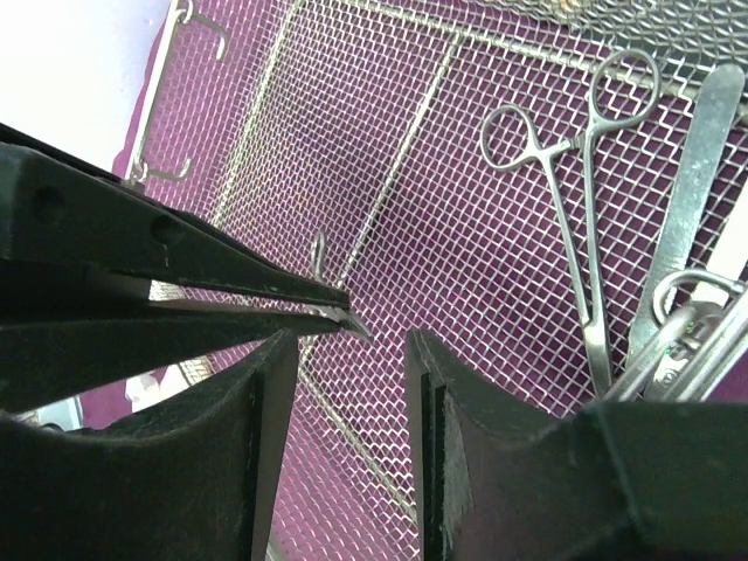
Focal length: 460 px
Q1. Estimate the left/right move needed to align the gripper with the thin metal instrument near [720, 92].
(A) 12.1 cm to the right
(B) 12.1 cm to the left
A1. (A)

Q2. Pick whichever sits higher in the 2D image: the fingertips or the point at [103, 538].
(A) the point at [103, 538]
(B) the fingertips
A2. (B)

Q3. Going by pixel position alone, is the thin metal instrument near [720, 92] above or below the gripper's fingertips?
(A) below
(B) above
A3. (B)

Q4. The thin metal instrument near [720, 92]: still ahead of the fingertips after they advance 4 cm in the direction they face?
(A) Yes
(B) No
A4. (A)

